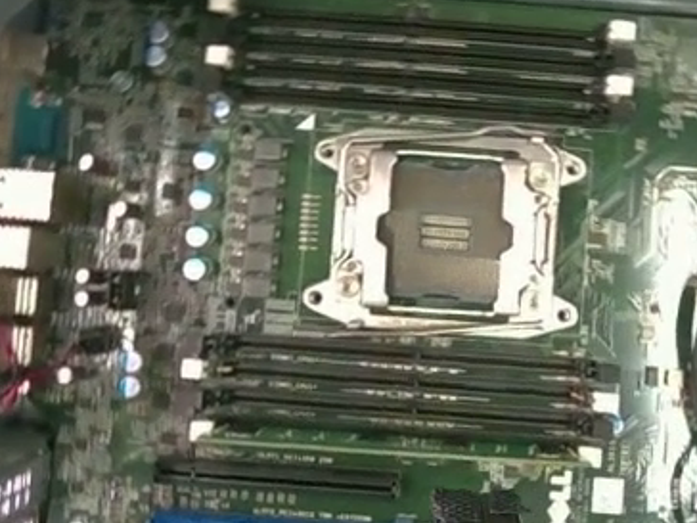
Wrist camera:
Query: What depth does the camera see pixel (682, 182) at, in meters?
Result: 0.277m
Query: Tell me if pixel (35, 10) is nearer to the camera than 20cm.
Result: No
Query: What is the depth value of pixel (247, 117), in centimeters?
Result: 29.8cm
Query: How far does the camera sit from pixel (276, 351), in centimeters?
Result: 29.3cm
